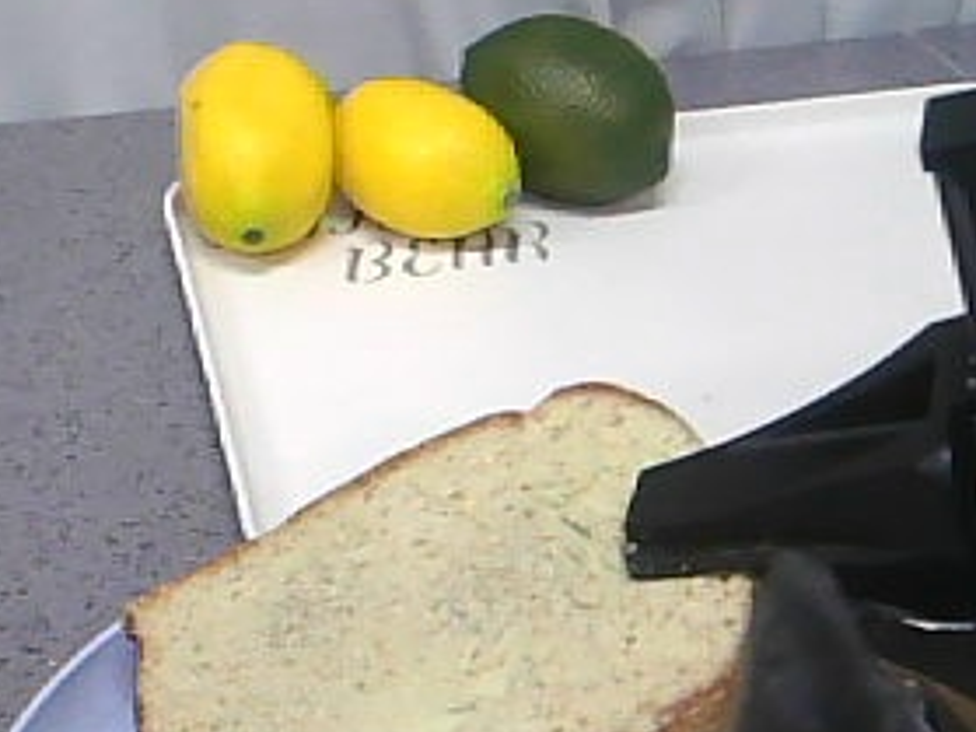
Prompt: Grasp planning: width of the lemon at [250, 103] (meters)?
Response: About 0.056 m across.

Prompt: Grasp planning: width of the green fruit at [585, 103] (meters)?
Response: About 0.059 m across.

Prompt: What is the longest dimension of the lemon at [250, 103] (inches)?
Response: That's around 3.1 in.

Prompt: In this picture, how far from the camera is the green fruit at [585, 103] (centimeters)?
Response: Somewhere near 63.5 cm.

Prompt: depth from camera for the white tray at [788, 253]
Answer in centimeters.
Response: It's about 63.9 cm away.

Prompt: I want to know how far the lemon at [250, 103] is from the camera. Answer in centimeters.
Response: Close to 61.6 cm.

